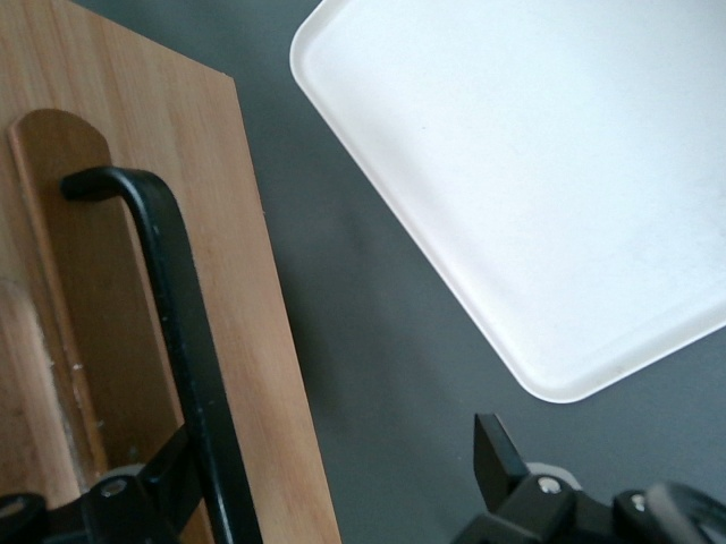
Point (x=67, y=292) or point (x=201, y=255): which one is farther away from the camera? Return JSON.
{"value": "point (x=201, y=255)"}
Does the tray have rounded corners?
Yes, the tray has rounded corners.
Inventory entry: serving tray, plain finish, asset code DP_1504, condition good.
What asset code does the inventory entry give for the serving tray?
The asset code is DP_1504.
Please tell me the depth of point (x=377, y=213) as seen from the camera. [mm] Return JSON.
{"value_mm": 382}
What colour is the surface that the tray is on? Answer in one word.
Grey
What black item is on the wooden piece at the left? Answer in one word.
Handle
Looking at this photo, what's the depth of the handle located at (x=182, y=330)? [mm] Return JSON.
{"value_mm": 118}
